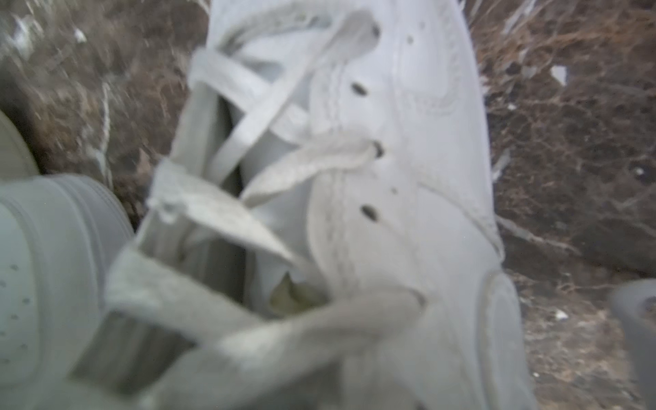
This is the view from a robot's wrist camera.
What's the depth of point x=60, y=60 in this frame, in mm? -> Approx. 171 mm.
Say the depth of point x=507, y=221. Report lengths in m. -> Approx. 0.105 m.
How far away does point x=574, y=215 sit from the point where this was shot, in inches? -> Approx. 3.9 in.
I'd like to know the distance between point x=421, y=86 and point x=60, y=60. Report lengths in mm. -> Approx. 257 mm.
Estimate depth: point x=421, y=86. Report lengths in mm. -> Approx. 76 mm.
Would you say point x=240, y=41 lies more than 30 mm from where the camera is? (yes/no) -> Yes.
